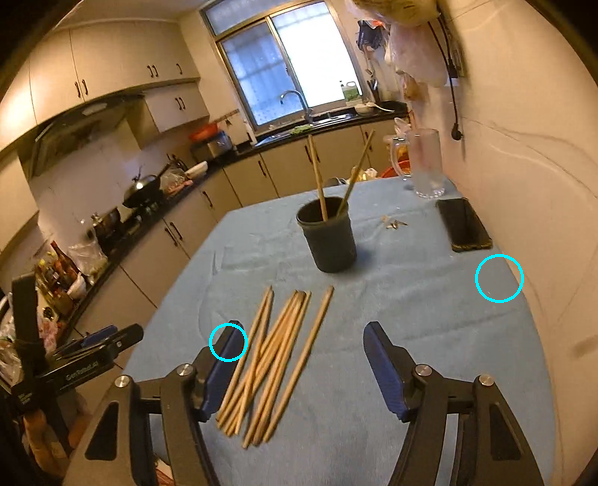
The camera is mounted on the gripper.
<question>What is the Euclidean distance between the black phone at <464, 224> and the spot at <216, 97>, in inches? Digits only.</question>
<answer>92.6</answer>
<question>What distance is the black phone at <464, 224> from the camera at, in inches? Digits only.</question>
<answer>13.4</answer>
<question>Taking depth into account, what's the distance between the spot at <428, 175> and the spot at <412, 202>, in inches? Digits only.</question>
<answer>3.0</answer>
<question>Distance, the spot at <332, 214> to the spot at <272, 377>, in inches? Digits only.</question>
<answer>10.3</answer>
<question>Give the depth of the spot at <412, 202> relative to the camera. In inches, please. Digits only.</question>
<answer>18.0</answer>
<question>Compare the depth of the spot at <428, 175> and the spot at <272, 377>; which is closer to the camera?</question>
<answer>spot at <272, 377></answer>
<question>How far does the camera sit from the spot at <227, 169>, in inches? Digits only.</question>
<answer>64.7</answer>
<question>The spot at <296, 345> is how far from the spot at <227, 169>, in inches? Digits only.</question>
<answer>67.2</answer>
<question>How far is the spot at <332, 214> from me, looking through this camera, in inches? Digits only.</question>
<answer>14.6</answer>
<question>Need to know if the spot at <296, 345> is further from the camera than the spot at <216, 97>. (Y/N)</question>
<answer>N</answer>
